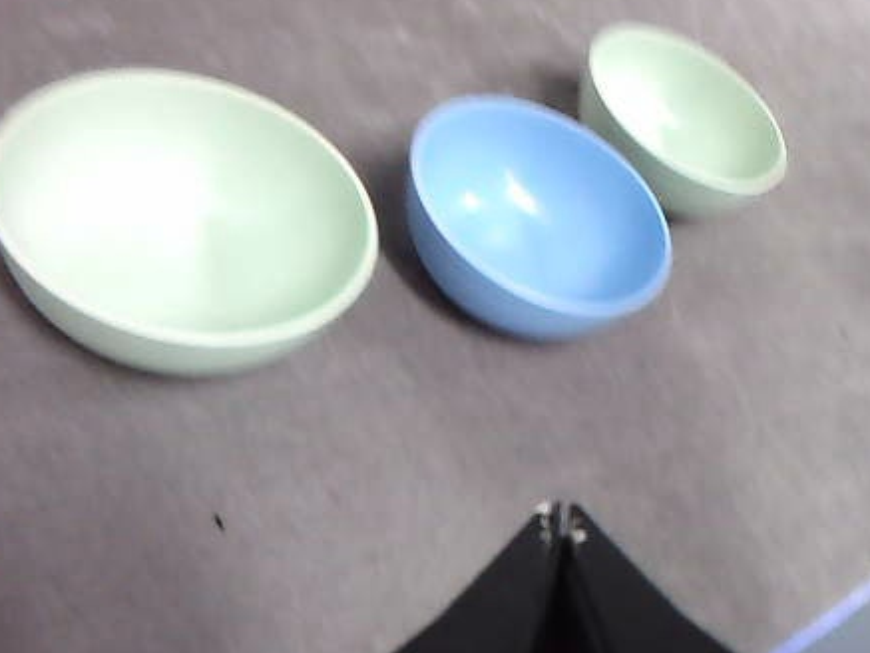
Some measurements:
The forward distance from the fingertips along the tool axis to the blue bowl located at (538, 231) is 366 mm.
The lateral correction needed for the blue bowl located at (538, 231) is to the left.
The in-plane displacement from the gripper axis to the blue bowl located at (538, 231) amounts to 12 mm to the left and 38 mm down.
